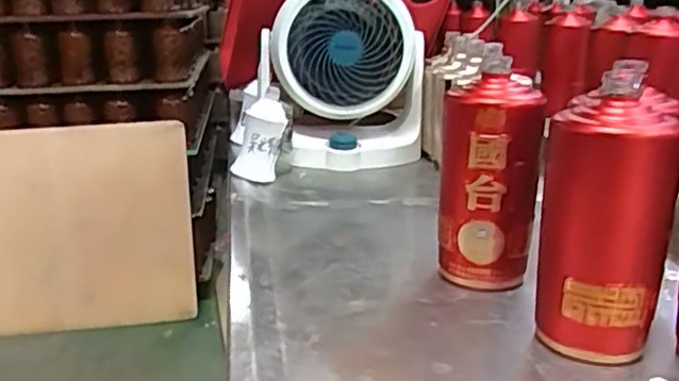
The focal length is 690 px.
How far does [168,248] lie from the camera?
6.271 feet

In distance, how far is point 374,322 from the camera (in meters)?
0.538

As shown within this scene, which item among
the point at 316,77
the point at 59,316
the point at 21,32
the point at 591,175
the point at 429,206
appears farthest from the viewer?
the point at 59,316

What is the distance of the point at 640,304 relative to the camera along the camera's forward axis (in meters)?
0.475

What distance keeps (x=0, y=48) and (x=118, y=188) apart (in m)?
0.470

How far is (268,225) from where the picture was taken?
79.9 centimetres

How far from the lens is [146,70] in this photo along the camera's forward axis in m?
1.765

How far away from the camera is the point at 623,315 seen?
1.552 ft

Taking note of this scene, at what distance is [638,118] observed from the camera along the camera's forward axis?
45.5 cm

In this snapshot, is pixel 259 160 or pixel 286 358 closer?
pixel 286 358

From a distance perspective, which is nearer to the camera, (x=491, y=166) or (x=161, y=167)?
(x=491, y=166)

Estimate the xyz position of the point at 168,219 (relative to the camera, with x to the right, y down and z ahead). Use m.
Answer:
(-0.472, 0.081, 1.899)

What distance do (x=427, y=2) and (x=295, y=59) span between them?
24.3 cm

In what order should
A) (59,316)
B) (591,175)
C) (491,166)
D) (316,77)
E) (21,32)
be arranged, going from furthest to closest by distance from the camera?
1. (59,316)
2. (21,32)
3. (316,77)
4. (491,166)
5. (591,175)

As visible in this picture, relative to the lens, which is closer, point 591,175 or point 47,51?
point 591,175

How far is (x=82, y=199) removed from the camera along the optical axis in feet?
6.140

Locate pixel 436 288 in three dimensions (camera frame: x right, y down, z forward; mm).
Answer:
(83, 84, 599)

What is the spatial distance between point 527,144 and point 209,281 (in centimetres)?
161.6

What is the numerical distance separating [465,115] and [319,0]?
0.454 meters

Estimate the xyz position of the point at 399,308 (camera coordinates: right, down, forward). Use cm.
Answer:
(4.8, 9.4, 55.9)

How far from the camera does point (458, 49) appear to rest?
1002 mm

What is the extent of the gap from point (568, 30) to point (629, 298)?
79.2cm

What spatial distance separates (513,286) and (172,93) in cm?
136.5
